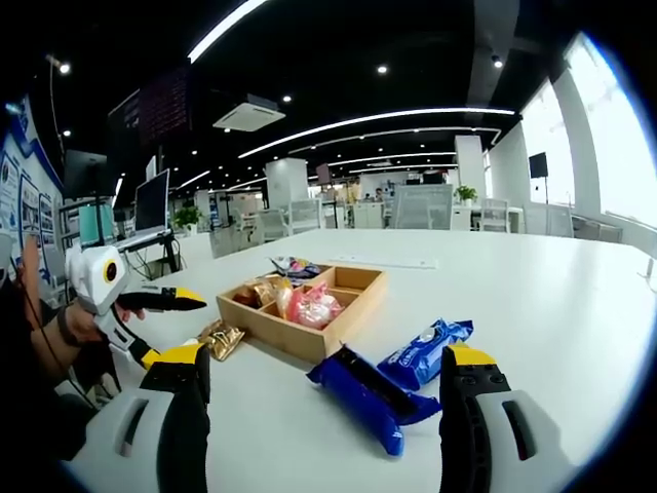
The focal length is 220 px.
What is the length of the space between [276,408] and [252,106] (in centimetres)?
339.8

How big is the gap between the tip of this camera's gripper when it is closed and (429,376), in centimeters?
10.4

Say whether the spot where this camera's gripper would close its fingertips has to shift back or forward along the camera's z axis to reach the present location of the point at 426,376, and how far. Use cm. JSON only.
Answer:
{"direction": "forward", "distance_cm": 2.5}

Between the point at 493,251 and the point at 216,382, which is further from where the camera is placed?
the point at 493,251

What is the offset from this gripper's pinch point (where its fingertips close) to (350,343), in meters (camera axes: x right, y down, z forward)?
(0.019, 0.060, 0.121)

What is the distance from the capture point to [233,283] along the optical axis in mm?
490

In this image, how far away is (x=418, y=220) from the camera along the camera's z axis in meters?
1.282

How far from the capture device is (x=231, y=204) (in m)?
5.208

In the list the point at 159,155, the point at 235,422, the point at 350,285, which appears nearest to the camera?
the point at 235,422

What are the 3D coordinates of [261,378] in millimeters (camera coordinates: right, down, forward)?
(-69, 137, 195)

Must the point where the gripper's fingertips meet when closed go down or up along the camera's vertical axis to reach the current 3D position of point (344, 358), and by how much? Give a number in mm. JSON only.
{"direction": "down", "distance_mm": 36}

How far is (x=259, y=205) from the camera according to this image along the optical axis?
5.389m

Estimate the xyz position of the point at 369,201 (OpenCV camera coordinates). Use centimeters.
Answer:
(113.1, -127.0, 547.2)

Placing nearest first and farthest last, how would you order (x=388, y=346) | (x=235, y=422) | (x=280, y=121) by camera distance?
(x=235, y=422), (x=388, y=346), (x=280, y=121)

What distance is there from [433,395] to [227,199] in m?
5.884

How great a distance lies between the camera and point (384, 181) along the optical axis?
17.911 ft

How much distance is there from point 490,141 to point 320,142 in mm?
4646

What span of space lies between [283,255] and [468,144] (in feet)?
18.399

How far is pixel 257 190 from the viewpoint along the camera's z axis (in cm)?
535.7

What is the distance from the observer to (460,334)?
181 mm

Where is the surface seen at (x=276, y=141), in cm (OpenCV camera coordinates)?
(-112.8, -251.6, 443.8)

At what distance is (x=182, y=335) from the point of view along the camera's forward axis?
0.887 ft

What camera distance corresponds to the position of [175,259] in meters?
0.852

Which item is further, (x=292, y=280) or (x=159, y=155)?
(x=159, y=155)

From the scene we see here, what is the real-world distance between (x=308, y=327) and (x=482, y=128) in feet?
18.412

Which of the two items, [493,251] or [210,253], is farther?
[210,253]

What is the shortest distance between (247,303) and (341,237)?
0.682 meters
